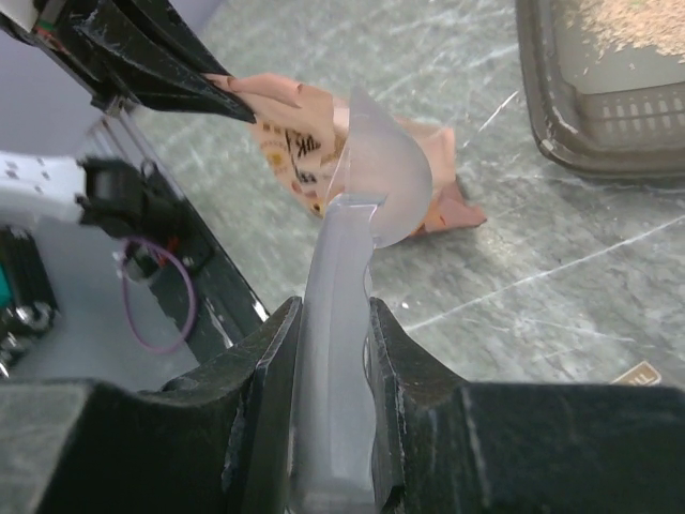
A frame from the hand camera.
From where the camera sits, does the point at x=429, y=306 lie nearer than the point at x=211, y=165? Yes.
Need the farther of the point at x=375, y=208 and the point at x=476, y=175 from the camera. The point at x=476, y=175.
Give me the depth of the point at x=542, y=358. 40.0 cm.
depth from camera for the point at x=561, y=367 39.2 cm.
